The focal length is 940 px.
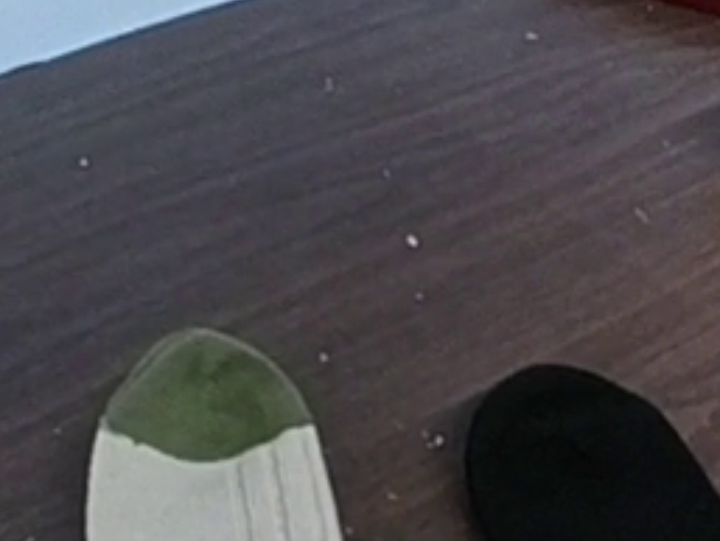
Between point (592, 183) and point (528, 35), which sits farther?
point (528, 35)

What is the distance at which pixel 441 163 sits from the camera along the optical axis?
0.458 metres

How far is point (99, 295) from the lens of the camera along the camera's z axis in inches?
15.28

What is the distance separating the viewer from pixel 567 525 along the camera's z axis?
0.919 feet

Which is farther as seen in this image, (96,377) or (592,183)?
(592,183)

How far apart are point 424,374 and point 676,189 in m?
0.179

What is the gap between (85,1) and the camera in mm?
587

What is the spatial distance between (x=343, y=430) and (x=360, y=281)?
0.266 ft

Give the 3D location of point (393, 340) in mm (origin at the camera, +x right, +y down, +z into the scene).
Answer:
(13, 27, 362)

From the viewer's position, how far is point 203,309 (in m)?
0.379

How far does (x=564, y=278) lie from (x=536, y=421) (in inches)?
3.96

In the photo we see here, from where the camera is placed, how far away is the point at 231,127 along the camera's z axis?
49.2 cm

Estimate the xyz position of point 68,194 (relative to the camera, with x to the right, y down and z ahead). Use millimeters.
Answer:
(-143, -39, 450)

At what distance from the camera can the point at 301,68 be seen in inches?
21.38

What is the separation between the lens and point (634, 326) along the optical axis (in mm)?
366

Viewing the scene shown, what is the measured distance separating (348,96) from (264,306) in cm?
17.5

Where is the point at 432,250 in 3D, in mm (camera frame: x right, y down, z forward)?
(31, -8, 406)

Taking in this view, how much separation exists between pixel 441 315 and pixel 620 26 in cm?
31.1

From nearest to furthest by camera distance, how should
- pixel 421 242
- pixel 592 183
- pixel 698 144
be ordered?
pixel 421 242
pixel 592 183
pixel 698 144

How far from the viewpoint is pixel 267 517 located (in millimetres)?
284

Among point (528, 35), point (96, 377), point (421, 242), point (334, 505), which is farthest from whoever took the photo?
point (528, 35)

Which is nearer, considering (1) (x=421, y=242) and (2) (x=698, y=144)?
(1) (x=421, y=242)

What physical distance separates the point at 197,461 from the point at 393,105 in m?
0.264
